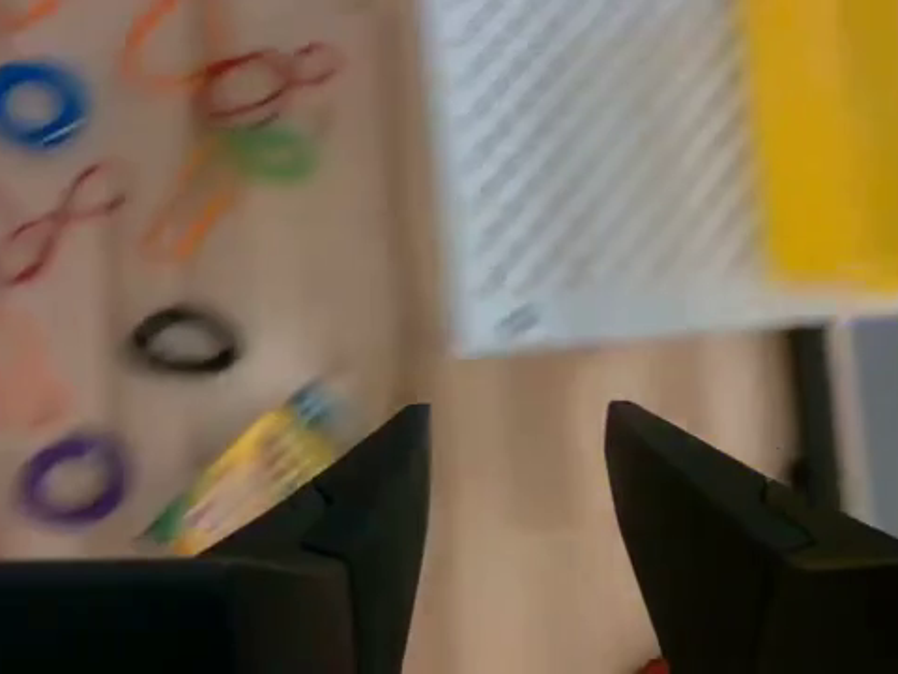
1. If a printed copy of the photo were rotated by 180 degrees twice, where would the white perforated metal rack at (586, 94) be, left or right?
Right.
2. Which edge of the photo, left or right, is the white perforated metal rack at (586, 94) farther from?
Left.
